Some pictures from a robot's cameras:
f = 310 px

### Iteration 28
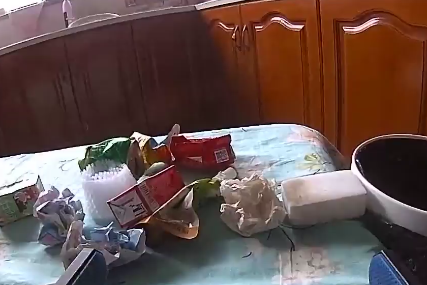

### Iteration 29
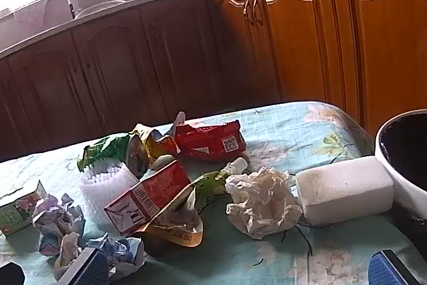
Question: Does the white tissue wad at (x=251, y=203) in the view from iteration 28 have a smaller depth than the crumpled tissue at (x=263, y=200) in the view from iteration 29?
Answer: Nope.

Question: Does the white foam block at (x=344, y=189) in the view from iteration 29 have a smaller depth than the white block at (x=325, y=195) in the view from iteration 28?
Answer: Yep.

